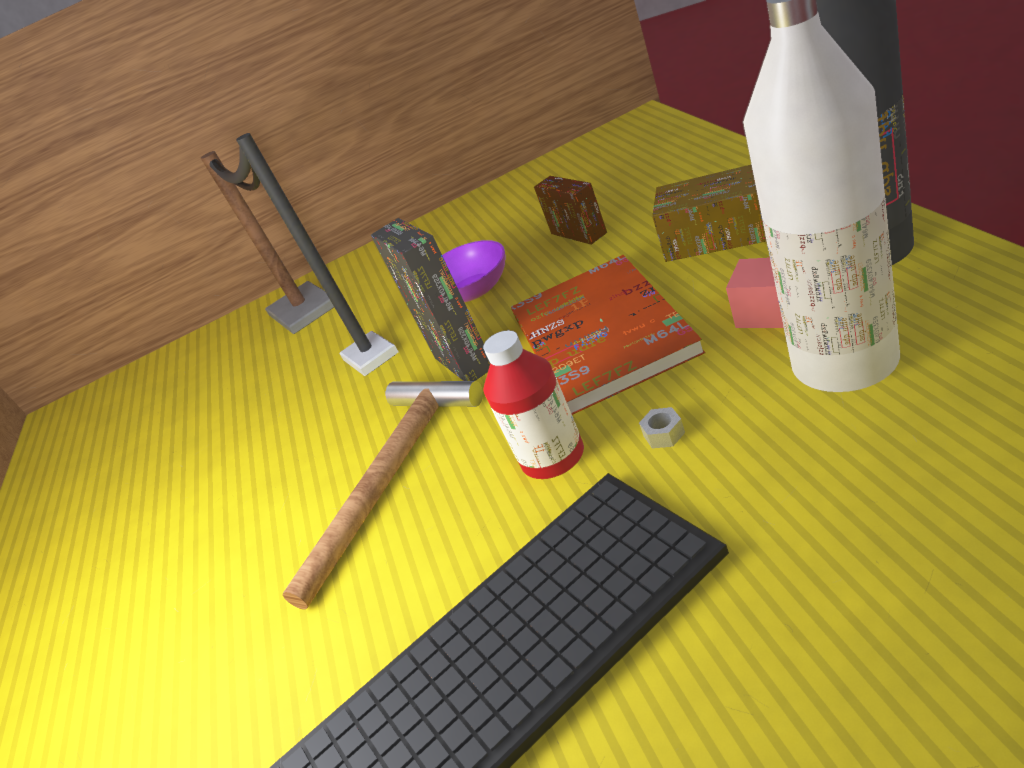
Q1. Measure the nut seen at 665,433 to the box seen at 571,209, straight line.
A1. Around 417 millimeters

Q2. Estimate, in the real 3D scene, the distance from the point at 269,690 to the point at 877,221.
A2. Around 590 millimeters

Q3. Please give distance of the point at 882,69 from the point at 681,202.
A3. Around 260 millimeters

